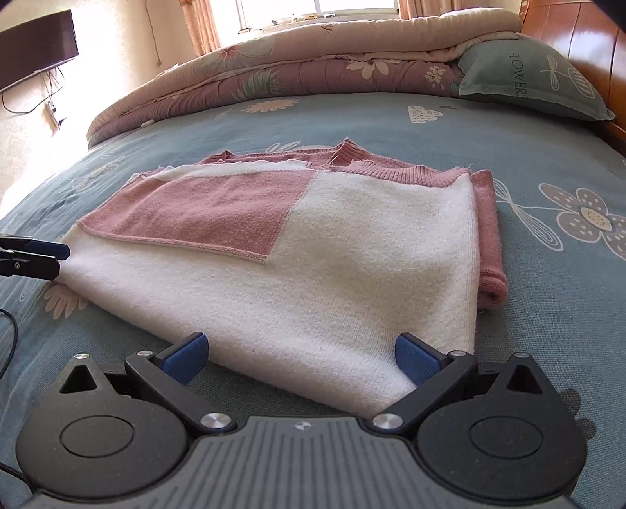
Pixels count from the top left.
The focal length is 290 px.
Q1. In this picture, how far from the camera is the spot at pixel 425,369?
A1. 102 millimetres

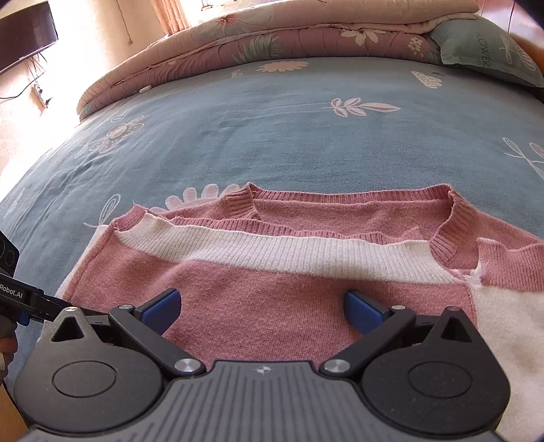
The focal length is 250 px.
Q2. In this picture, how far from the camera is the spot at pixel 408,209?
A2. 184 millimetres

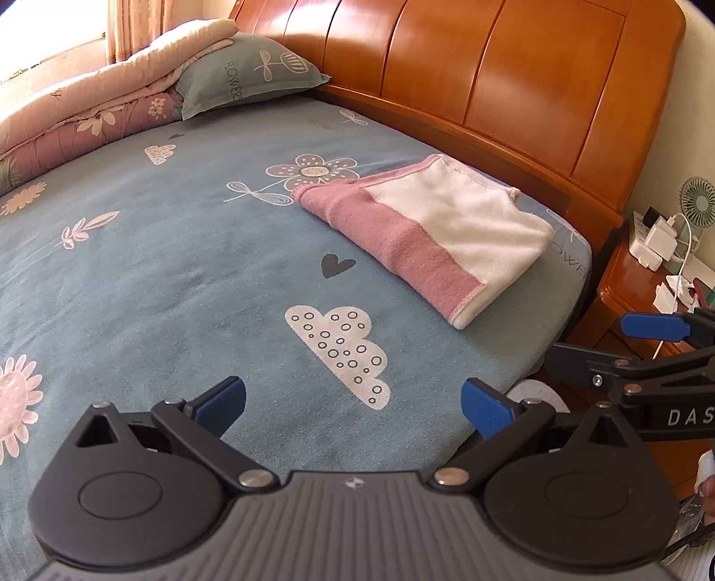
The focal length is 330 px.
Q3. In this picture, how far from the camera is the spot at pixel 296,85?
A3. 803 millimetres

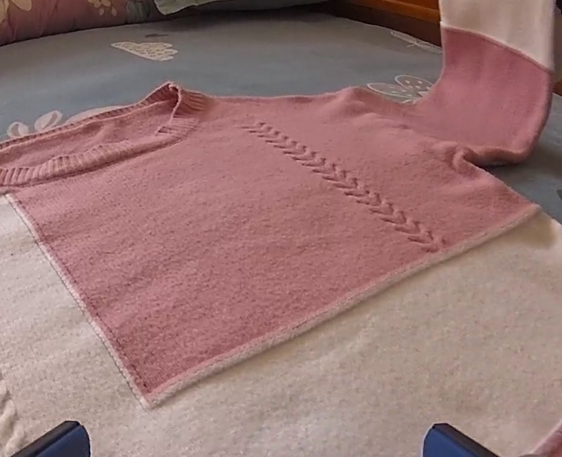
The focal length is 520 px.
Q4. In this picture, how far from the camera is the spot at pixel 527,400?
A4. 182 millimetres

